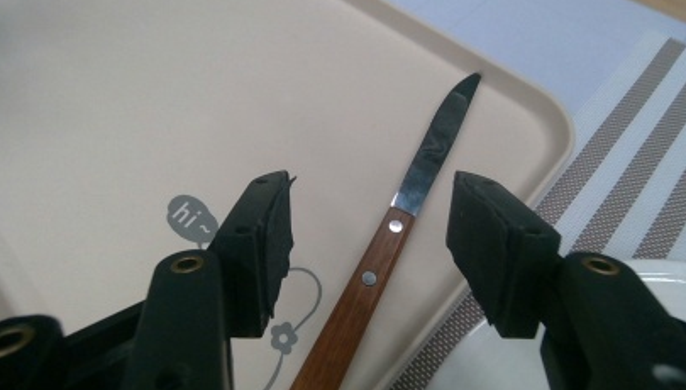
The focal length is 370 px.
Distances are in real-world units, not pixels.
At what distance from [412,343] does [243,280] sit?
96mm

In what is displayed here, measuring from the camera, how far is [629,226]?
17.7 cm

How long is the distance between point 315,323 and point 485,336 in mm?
71

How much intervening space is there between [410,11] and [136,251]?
0.230 meters

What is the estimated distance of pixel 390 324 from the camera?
154 millimetres

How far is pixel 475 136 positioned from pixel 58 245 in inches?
8.47

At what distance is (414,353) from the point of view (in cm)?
14.1

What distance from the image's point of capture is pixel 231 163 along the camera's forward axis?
0.635ft

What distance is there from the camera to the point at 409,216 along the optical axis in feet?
0.559

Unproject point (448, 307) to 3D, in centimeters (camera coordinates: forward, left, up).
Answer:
(14.7, -4.2, -4.5)

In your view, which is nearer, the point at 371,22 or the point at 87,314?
the point at 87,314

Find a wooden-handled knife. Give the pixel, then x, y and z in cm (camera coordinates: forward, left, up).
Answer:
[407, 209], at (17.3, -3.0, -0.7)

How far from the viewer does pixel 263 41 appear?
23.8 cm

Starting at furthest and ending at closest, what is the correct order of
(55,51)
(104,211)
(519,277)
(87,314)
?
(55,51) → (104,211) → (87,314) → (519,277)

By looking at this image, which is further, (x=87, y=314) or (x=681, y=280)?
(x=87, y=314)

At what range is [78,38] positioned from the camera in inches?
9.56

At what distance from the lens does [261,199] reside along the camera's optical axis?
0.270 feet

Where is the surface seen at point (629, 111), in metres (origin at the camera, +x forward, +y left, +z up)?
(0.211, -0.165, 0.049)
